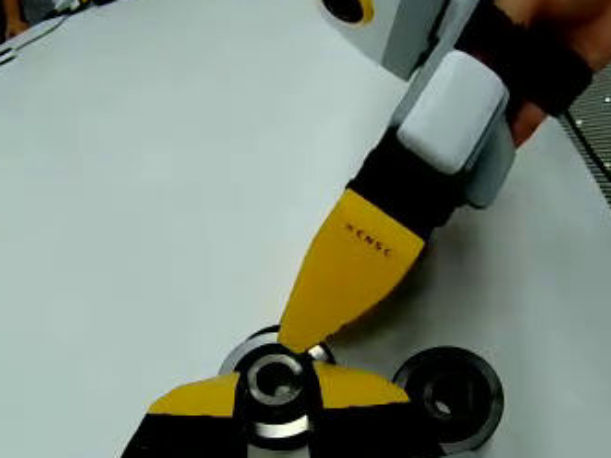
For pixel (215,102) versus the wheel at (277,379), the deeper object is pixel (215,102).
Relative to the camera, pixel (263,82) sits at a depth of 333 millimetres.
The estimated depth of pixel (30,222) from the camera is 217 millimetres.
